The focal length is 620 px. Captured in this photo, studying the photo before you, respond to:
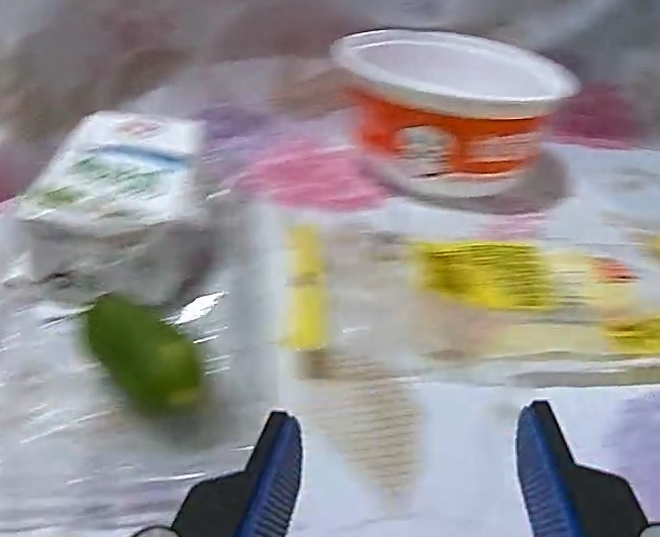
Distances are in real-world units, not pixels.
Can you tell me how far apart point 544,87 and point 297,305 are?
8.79 inches

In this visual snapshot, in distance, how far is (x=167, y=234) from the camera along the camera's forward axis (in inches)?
9.64

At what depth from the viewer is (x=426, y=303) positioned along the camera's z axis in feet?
0.916

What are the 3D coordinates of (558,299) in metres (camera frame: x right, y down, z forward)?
(0.110, 0.015, 0.286)

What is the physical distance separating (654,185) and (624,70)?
120mm

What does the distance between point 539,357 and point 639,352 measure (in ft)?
0.167

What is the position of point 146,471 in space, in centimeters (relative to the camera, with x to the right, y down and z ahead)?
(-6.3, 6.7, 19.5)

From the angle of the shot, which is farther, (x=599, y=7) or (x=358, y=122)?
(x=599, y=7)

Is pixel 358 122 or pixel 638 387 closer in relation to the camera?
pixel 638 387

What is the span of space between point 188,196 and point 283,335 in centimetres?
8.3

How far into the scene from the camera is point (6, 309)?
27.0cm

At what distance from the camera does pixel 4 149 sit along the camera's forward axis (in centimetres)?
35.3

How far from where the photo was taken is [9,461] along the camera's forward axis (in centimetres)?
19.6

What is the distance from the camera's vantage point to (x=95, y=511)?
0.181m

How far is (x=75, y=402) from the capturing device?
22.1 cm

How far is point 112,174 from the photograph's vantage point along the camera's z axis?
0.920 feet

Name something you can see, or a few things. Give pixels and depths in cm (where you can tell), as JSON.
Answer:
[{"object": "flat clear wrapper", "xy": [509, 318]}, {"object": "small green fruit", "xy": [145, 355], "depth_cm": 19.7}, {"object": "small white carton", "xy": [120, 202], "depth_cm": 26.9}]

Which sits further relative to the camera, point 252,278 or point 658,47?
point 658,47
